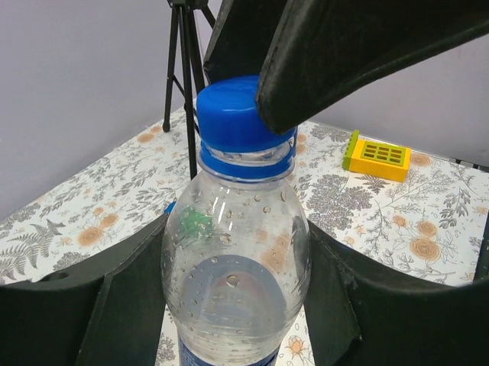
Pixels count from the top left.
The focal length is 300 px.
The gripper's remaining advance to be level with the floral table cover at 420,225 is 17.1 cm.
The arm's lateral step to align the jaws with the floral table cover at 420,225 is 28.7 cm right.
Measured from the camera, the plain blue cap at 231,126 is 8.0 cm away.
